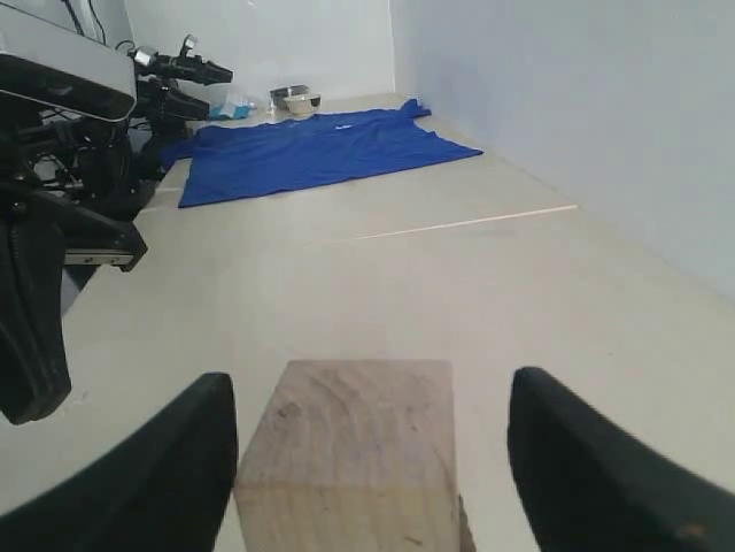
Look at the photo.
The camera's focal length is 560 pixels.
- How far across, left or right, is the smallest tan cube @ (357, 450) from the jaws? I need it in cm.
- 0.3 centimeters to the left or so.
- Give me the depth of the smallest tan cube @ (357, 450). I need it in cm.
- Roughly 10.3 centimeters.
